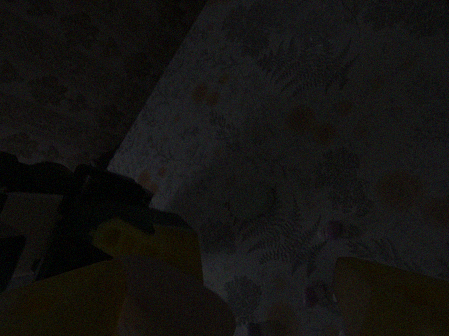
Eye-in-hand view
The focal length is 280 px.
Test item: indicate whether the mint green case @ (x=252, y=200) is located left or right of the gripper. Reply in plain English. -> Right, judging by the image.
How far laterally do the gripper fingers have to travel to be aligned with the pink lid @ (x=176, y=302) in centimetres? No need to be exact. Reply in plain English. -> 2 centimetres to the left, more or less.
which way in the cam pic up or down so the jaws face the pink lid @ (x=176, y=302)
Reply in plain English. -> Down from the camera's view.
